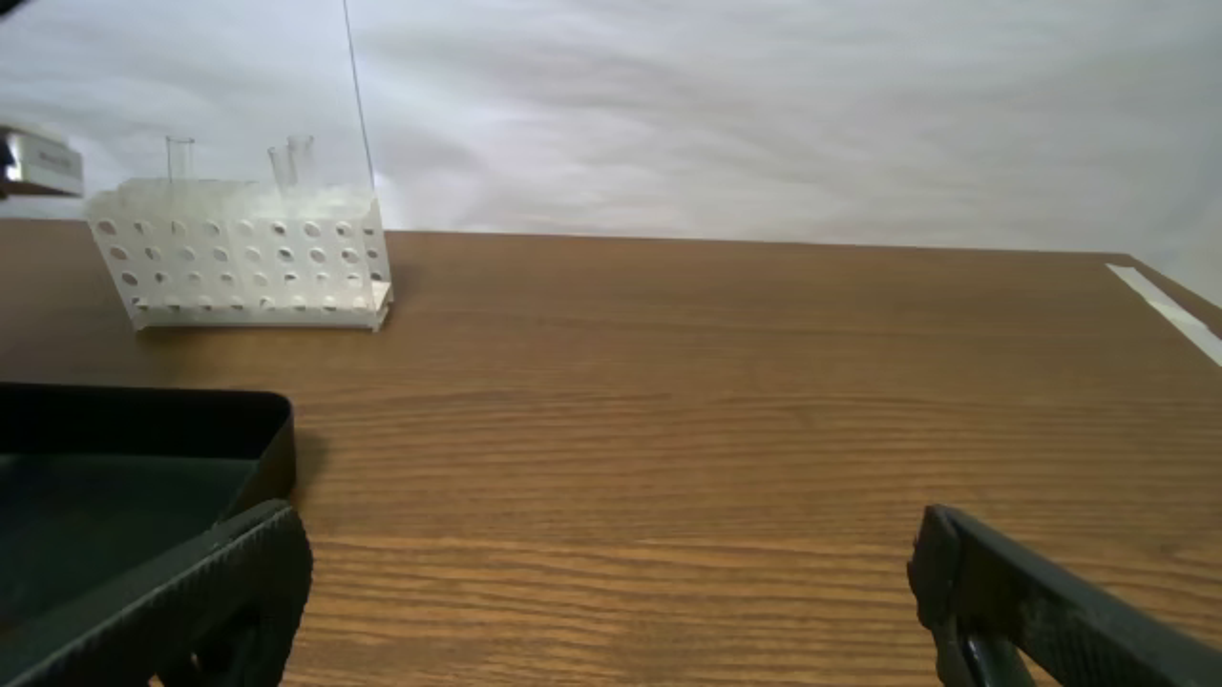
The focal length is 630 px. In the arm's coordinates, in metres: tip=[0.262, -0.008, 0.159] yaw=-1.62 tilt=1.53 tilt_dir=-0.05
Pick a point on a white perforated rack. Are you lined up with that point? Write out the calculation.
White perforated rack: pixel (241, 258)
Spot straight below the gripper: below the picture
Offset right in the picture ≈ -0.257 m
Offset up in the picture ≈ 0.330 m
Picture right, in the arm's axes = (cos(yaw), sin(yaw)) = (cos(-1.62), sin(-1.62)) = (-0.049, -0.999)
Picture up, in the arm's axes = (-sin(yaw), cos(yaw)) = (0.999, -0.049)
Move = offset right × picture right + offset up × picture up = -0.257 × (-0.049, -0.999) + 0.330 × (0.999, -0.049) = (0.342, 0.241) m
New position = tip + move = (0.262, -0.008) + (0.342, 0.241) = (0.604, 0.233) m
Distance to move = √(0.342² + 0.241²) = 0.418 m
Lined up (within 0.02 m)? 0.418 ≥ 0.02, so no
